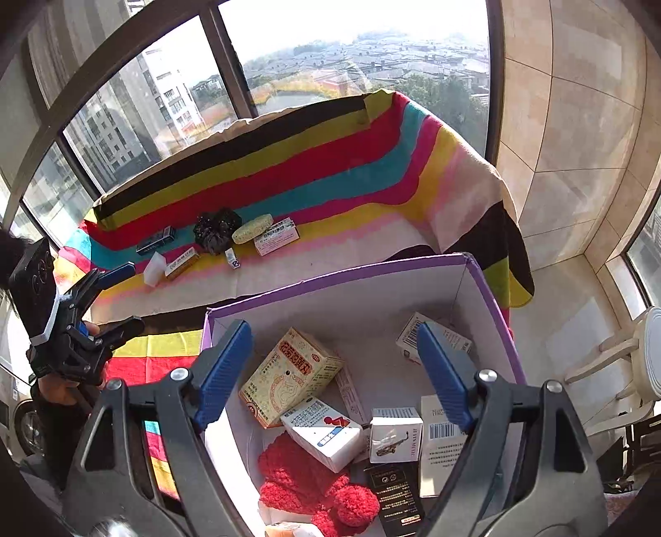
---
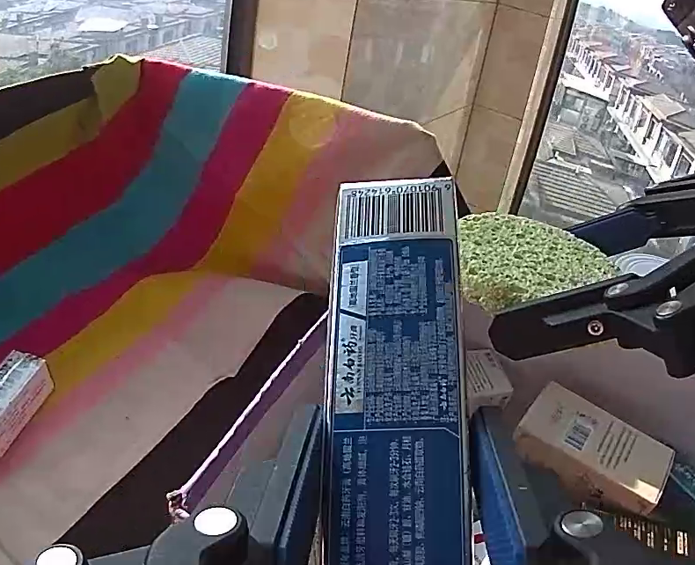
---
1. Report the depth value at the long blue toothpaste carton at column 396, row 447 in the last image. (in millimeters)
104 mm
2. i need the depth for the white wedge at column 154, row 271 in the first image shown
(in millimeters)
423 mm
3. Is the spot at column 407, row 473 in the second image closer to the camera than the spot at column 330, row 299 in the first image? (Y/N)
Y
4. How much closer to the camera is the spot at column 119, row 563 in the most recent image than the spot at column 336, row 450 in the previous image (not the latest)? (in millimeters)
96 mm
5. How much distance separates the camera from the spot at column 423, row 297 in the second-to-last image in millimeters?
228 mm
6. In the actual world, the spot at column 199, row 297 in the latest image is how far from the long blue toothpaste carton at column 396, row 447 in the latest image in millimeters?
354 mm
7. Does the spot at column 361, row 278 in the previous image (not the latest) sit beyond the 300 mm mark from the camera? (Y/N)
N
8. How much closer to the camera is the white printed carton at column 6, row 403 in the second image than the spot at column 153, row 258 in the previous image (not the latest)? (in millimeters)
145 mm
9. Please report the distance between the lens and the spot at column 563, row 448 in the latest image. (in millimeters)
279 mm
